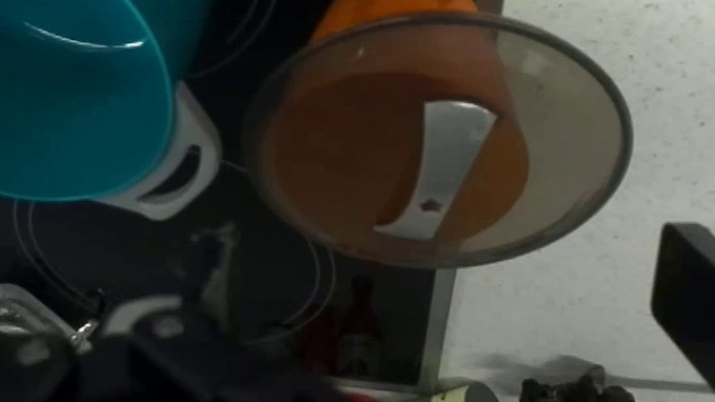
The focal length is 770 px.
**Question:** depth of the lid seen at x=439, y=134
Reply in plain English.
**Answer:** Looking through the camera, the lid seen at x=439, y=134 is about 8.2 in away.

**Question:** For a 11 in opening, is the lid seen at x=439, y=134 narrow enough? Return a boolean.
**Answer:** True

